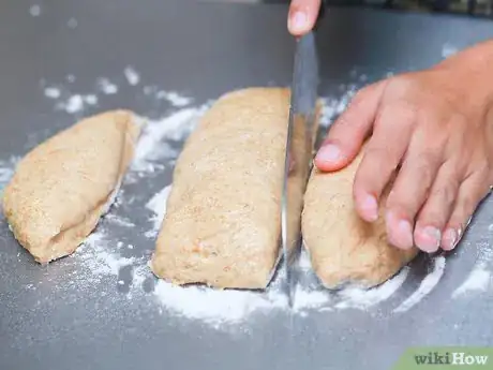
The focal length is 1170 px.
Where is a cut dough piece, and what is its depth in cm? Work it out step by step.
Location: (229, 195)
Edge pixels: (202, 281), (262, 88)
Span in pixels = √((262 − 202)² + (281 − 88)²) = 202 px
Real span ≈ 13.9 cm
Depth = focal length × real span ÷ span in pixels = 1170 × 13.9 ÷ 202 = 80.5 cm
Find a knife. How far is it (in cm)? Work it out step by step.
Location: (298, 149)
Edge pixels: (289, 306), (322, 5)
Span in pixels = √((322 − 289)² + (306 − 5)²) = 303 px
Real span ≈ 21.0 cm
Depth = focal length × real span ÷ span in pixels = 1170 × 21.0 ÷ 303 = 81.1 cm
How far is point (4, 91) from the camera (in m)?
0.961
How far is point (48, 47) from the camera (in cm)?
100.8
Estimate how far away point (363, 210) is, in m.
0.747
